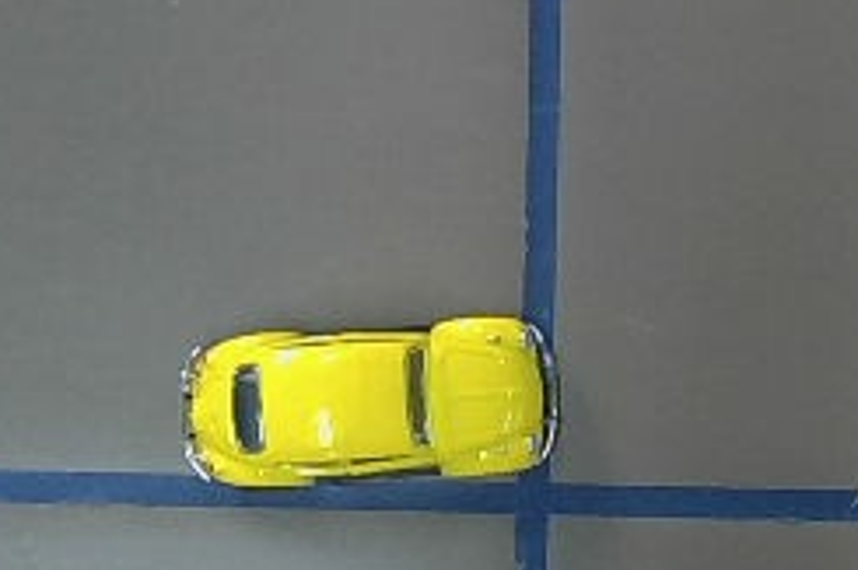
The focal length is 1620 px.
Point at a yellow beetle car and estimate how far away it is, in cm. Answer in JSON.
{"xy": [292, 407], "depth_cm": 46.9}
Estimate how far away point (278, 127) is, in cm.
50.4
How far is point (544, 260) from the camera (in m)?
0.51
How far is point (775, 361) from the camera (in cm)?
50.7
